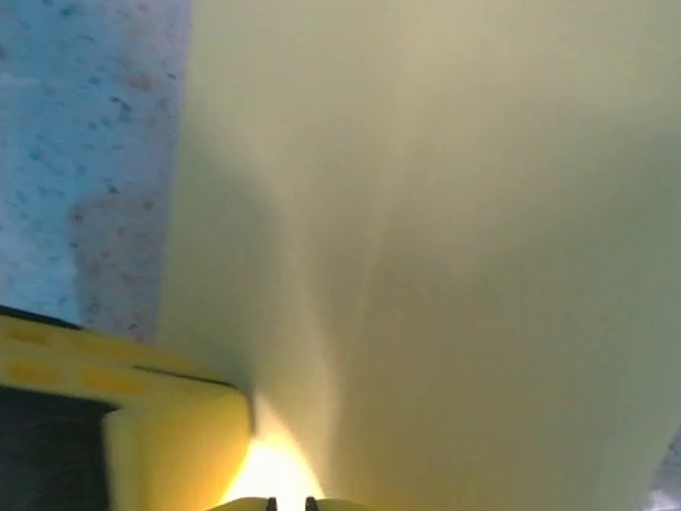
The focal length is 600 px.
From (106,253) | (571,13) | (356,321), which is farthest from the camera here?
(106,253)

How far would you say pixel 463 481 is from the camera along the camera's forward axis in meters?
0.099

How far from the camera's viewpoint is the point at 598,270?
85 mm

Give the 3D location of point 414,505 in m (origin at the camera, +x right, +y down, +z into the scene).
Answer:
(0.013, 0.044, 0.104)

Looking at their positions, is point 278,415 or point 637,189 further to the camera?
point 278,415

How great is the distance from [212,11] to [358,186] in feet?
0.126

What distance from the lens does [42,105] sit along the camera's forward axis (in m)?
0.121

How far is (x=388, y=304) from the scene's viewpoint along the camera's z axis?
0.324 feet

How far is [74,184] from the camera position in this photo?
0.122m

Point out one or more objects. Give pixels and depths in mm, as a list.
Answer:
- paper [480,206]: 90 mm

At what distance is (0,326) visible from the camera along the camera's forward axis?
0.320 ft

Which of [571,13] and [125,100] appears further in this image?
[125,100]

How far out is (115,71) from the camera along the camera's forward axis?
112 millimetres

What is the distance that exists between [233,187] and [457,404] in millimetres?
53

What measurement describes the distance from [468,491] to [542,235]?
0.145ft

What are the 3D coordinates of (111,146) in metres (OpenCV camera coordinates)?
(-0.045, -0.021, 0.116)

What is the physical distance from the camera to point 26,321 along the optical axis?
10.6 cm
